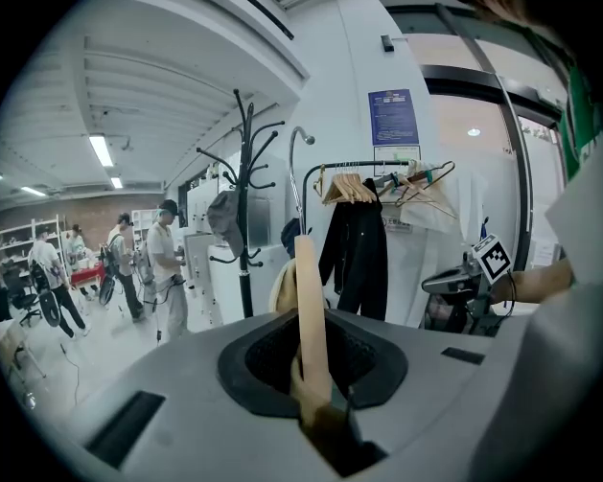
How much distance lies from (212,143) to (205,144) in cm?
24.7

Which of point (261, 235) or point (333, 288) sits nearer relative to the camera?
point (261, 235)

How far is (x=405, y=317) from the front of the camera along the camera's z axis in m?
0.847

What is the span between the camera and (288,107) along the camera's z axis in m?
1.110

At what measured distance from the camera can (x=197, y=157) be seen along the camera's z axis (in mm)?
2271

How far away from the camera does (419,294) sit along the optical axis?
0.772 meters

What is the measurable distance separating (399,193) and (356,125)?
59.4cm

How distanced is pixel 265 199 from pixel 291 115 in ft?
3.032

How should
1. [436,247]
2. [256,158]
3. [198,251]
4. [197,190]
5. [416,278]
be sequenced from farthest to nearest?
[197,190], [198,251], [416,278], [436,247], [256,158]

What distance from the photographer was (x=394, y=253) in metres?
0.868

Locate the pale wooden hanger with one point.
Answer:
[309,309]

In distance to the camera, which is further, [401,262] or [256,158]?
[401,262]

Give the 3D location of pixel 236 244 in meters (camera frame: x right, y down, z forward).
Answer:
(-0.260, 0.016, 0.550)

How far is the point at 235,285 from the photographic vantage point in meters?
0.891

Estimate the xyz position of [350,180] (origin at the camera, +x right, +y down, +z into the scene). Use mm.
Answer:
(256, -317, 702)

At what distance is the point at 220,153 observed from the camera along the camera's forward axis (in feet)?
6.040

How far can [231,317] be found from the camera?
1038 mm

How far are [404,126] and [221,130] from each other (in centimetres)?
220.4
